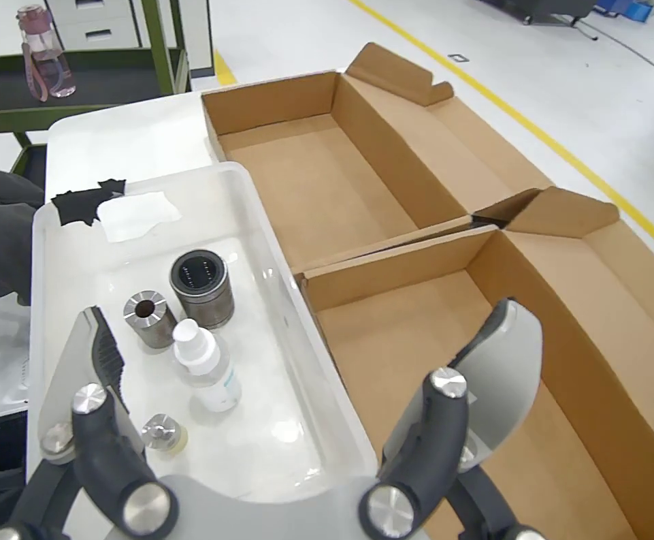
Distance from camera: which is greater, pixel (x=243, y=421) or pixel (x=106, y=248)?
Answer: Pixel (x=106, y=248).
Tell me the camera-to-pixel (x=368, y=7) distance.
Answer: 2.71 meters.
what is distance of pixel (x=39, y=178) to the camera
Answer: 1.02 meters.
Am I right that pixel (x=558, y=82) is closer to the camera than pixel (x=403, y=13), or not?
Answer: Yep.
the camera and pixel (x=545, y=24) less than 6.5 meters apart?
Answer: Yep.
